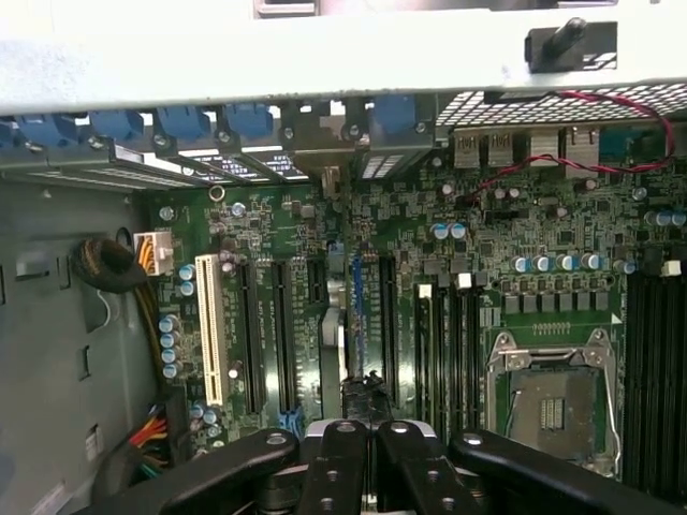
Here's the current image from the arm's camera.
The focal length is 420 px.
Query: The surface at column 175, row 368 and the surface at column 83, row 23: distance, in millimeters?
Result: Approx. 214 millimeters.
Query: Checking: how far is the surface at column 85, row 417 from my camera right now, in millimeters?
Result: Approx. 190 millimeters.
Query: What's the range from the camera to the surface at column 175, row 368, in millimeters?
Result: Approx. 244 millimeters.
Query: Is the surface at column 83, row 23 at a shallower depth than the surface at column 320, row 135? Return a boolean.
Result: False
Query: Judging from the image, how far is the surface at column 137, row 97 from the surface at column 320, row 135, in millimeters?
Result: Approx. 55 millimeters.
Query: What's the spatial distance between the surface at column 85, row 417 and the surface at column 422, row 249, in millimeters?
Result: Approx. 188 millimeters.
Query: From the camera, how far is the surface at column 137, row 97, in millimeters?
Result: Approx. 91 millimeters.
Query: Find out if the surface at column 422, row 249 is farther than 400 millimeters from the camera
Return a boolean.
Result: False
